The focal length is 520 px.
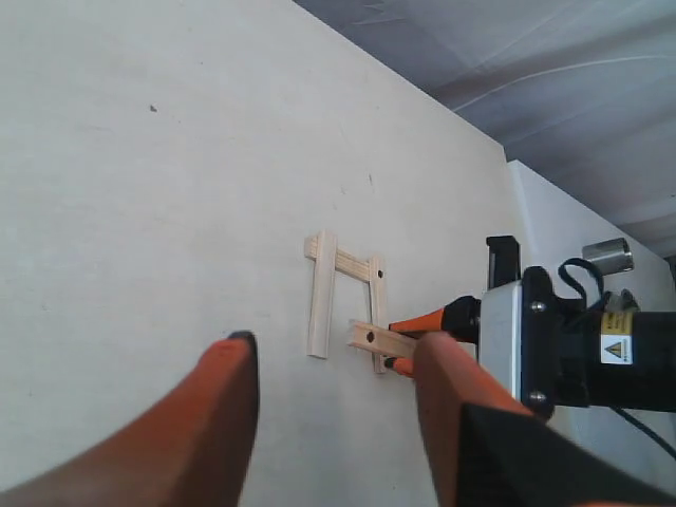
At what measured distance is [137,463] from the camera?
0.067m

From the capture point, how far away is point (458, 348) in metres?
0.108

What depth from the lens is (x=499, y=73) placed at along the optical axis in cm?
90.6

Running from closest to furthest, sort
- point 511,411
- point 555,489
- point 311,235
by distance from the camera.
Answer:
1. point 555,489
2. point 511,411
3. point 311,235

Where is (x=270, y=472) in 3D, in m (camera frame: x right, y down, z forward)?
(-0.045, 0.167, 0.360)

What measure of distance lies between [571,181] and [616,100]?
1.175ft

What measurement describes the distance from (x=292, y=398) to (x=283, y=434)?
2.6cm

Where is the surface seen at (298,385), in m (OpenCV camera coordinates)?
(-0.030, 0.121, 0.404)

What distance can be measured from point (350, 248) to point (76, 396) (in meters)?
0.285

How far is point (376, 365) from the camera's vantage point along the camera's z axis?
0.482 meters

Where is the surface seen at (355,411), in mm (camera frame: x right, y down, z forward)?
(16, 155, 444)

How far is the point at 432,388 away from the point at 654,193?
161.7 cm

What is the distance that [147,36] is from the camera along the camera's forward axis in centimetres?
39.7

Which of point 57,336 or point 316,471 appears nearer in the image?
point 57,336

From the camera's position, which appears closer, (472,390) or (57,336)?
(472,390)

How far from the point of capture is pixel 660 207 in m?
1.574

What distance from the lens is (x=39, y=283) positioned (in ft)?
0.929

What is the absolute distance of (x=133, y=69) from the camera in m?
0.377

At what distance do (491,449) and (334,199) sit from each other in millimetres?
449

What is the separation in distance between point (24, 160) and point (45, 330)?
0.320 ft

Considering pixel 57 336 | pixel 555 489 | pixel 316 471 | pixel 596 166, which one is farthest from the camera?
pixel 596 166

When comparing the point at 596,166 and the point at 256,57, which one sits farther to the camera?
the point at 596,166

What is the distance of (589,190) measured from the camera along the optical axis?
1417 mm
